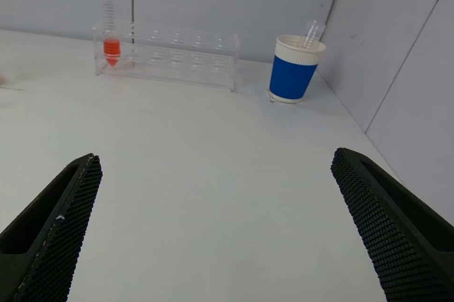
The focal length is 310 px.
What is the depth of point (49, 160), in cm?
32.8
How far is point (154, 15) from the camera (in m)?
0.632
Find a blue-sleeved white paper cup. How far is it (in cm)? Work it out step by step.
Pixel: (296, 60)
Opposite edges: (284, 102), (300, 47)
Apparent size = √((300 - 284)² + (102 - 47)²) = 57 px
True size ≈ 8.7 cm
Depth = focal length × true size / apparent size = 310 × 8.7 / 57 = 47.3 cm
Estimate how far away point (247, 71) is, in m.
0.604
